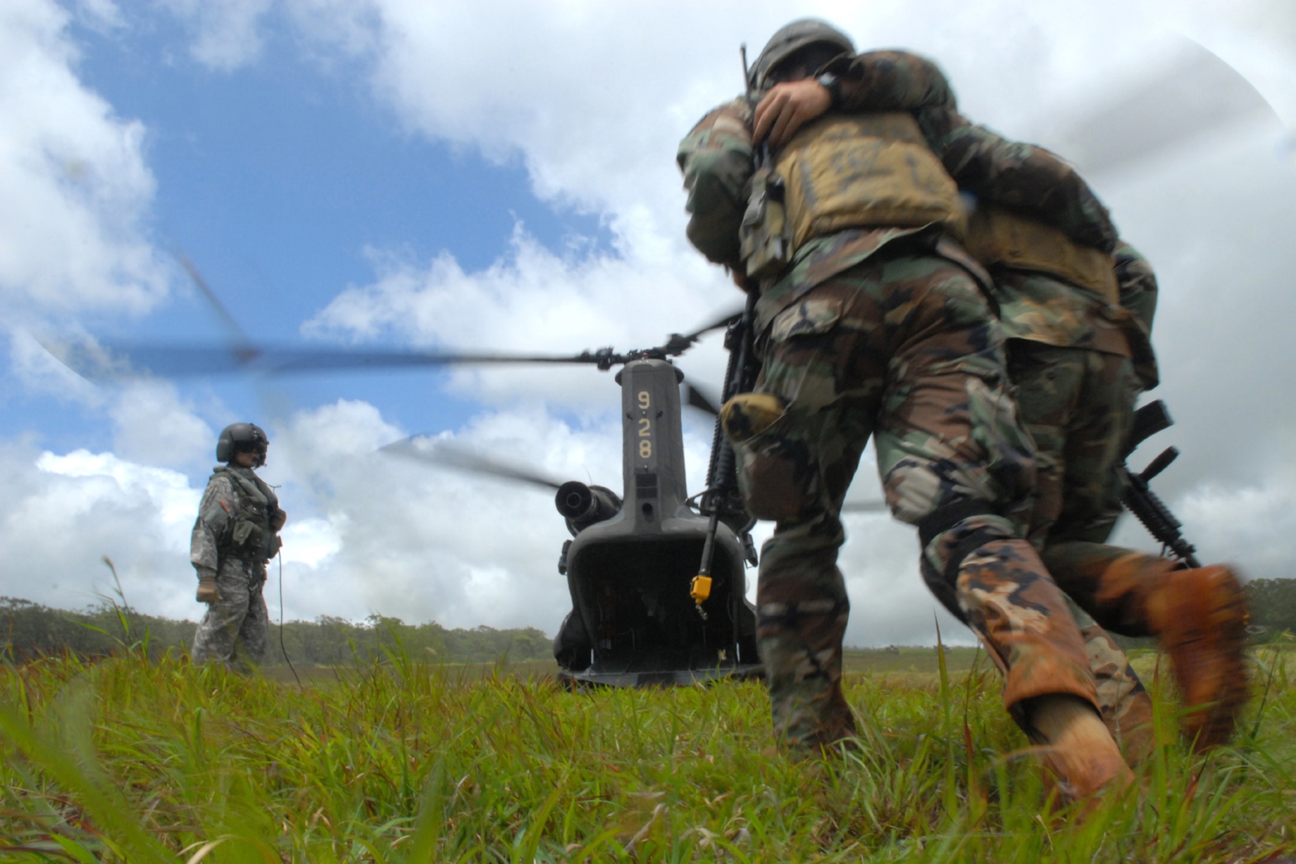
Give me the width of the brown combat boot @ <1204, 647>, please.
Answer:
0.4 ft wide.
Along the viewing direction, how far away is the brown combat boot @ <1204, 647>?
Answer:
Estimated at 5.3 ft.
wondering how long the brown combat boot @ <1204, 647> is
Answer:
It measures roughly 0.9 ft.
